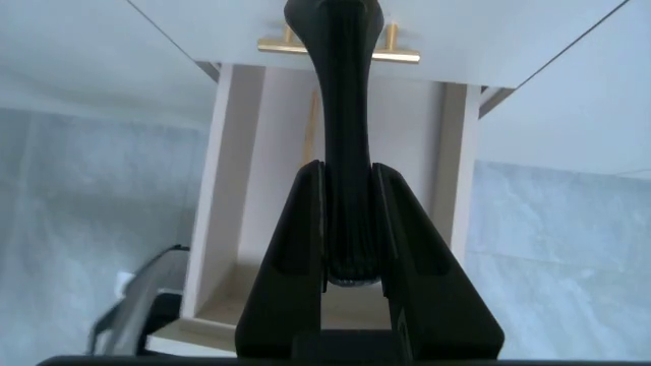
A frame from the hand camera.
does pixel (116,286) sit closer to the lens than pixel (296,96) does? no
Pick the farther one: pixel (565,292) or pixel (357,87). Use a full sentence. Checking pixel (565,292) against pixel (357,87), the farther from the camera turns out to be pixel (565,292).
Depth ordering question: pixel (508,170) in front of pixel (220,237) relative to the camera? no
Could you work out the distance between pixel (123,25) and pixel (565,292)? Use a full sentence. The segment joining pixel (123,25) and pixel (565,292) has a length of 116.2cm.
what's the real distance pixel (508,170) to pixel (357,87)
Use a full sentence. The actual distance between pixel (508,170) and pixel (357,87) is close to 96.8cm.
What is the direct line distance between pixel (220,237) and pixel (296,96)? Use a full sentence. The vector from pixel (220,237) to pixel (296,96) has a length of 28.2cm.
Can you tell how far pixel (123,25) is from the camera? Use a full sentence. From the look of it, pixel (123,25) is 39.1cm from the camera.
